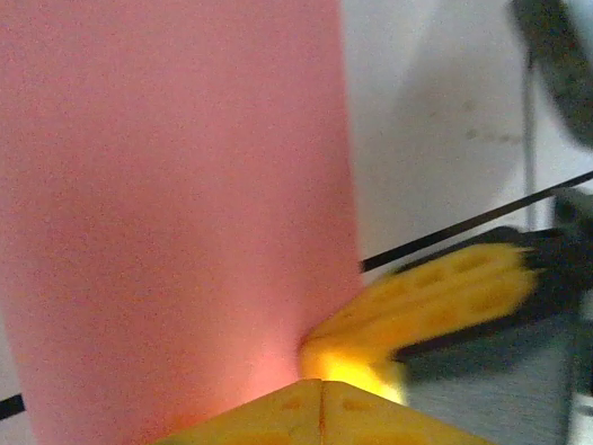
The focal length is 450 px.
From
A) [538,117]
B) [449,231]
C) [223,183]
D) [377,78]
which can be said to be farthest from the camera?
[538,117]

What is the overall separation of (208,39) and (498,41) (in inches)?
4.38

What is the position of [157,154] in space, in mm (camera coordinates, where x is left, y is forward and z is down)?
(30, 99, -15)

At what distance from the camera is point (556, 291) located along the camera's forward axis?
0.088m

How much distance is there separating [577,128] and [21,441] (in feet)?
0.442

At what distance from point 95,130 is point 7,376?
0.170ft

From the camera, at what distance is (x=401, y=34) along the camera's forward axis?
13.4 cm

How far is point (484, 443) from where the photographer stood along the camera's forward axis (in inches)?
2.51

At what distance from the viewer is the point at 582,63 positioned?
8.4cm

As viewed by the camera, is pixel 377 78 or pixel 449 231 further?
pixel 449 231

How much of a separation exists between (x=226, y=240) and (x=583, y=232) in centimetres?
9.5

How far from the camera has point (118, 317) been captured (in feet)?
0.321

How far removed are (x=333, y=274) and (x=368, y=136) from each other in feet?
0.136

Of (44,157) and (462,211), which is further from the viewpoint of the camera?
(462,211)

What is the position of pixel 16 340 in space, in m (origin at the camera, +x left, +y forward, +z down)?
(0.055, 0.088, 0.023)

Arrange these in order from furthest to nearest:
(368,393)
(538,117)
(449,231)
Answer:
(538,117) > (449,231) > (368,393)

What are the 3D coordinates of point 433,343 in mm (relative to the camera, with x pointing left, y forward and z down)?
(-29, 93, 26)

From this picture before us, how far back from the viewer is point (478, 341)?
0.283 feet

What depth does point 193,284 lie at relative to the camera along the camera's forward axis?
0.107 metres

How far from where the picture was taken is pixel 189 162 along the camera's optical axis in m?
0.103

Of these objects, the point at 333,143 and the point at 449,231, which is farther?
the point at 449,231

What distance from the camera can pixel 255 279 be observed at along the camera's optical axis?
0.379 feet

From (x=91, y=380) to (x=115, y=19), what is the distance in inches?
2.97
